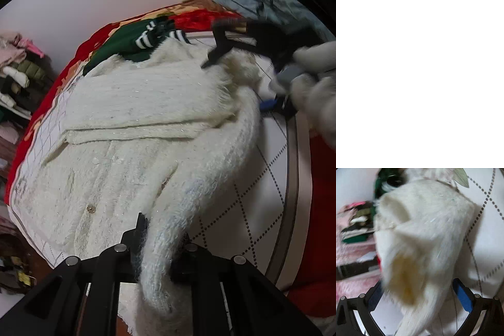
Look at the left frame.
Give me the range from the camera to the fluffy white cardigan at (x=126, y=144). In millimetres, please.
248
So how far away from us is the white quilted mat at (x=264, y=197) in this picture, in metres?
0.154
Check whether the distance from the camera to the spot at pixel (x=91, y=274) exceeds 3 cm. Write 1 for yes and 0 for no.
1
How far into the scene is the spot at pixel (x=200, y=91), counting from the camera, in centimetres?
18.8
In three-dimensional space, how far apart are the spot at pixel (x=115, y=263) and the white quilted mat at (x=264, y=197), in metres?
0.163
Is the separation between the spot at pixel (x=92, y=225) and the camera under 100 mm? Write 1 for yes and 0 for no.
0
